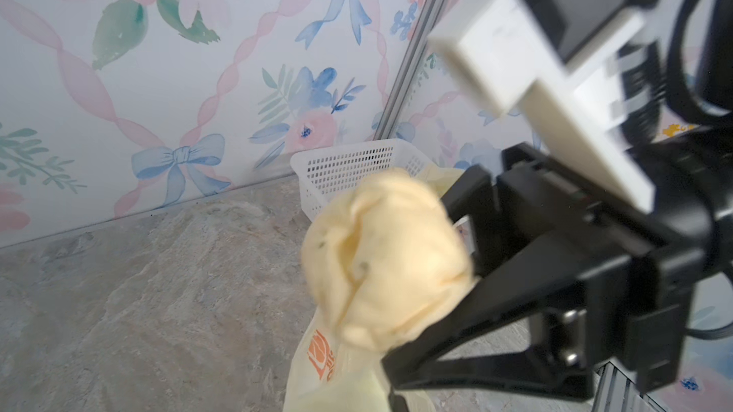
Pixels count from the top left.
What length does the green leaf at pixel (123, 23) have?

7.8cm

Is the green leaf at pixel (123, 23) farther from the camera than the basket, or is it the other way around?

The basket

